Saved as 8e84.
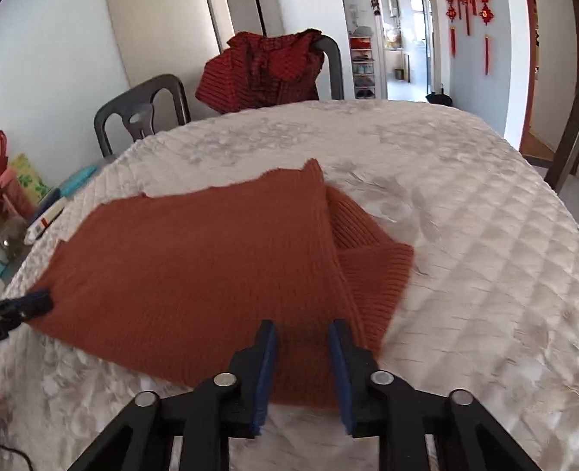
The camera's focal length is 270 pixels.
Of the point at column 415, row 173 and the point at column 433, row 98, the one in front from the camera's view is the point at column 415, row 173.
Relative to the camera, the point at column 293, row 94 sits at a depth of 70.9 cm.
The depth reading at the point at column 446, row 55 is 216.6 cm.
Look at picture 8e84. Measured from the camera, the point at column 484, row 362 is 10.0 cm away.
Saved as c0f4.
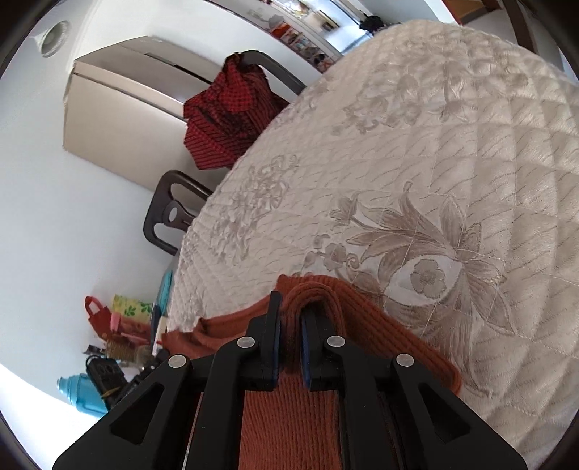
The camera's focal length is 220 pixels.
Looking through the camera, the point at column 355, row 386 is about 5.7 cm away.
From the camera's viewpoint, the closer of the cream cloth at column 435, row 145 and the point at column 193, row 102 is the cream cloth at column 435, row 145.
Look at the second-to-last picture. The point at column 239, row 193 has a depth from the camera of 23.8 cm.
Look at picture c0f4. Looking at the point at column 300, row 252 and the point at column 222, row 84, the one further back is the point at column 222, row 84.
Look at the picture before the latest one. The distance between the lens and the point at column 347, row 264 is 14.8 cm.
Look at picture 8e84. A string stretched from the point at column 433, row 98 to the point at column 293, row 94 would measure 284.9 cm.
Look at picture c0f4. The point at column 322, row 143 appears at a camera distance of 23.0 cm.
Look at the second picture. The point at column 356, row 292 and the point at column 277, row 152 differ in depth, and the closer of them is the point at column 356, row 292.
